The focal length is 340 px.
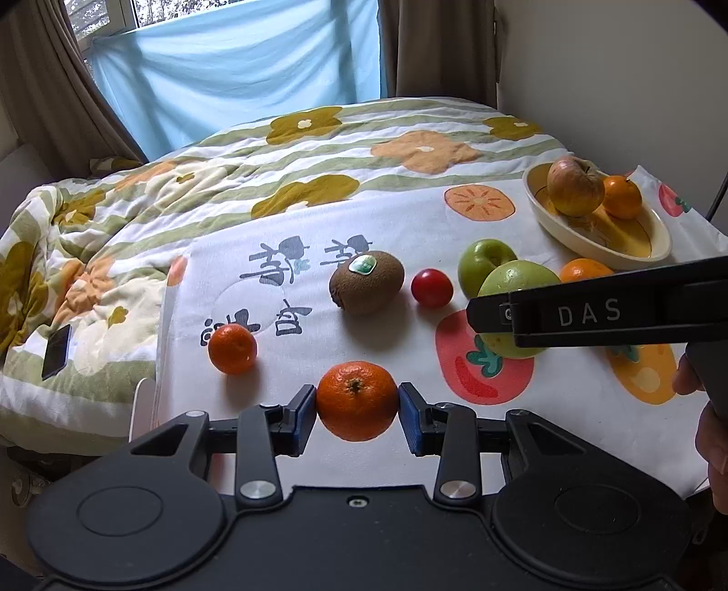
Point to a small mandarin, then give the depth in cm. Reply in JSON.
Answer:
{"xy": [232, 348], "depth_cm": 22.4}

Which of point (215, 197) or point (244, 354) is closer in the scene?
point (244, 354)

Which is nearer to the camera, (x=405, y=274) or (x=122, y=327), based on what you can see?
(x=405, y=274)

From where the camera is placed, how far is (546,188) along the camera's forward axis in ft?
1.157

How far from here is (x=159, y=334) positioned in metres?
0.254

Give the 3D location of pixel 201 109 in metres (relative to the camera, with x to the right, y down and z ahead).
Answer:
(-0.700, -0.925, 1.198)

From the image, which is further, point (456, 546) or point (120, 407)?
point (120, 407)

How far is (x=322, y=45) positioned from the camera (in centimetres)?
113.6

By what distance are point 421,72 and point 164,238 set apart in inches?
48.59

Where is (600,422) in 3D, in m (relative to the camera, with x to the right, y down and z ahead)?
(0.171, 0.075, 0.185)

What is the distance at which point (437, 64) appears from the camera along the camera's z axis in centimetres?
115.2

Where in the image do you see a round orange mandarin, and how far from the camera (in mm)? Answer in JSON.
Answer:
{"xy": [356, 401], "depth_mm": 132}

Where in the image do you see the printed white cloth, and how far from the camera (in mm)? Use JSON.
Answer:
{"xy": [387, 218], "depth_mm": 349}

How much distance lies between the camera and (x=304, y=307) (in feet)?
0.912

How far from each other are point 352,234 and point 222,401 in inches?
7.92

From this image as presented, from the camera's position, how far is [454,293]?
273mm

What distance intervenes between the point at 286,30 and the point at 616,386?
1606 mm

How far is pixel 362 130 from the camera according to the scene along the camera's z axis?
946mm

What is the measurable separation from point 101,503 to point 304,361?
200 mm

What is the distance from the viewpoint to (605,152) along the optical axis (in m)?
0.804
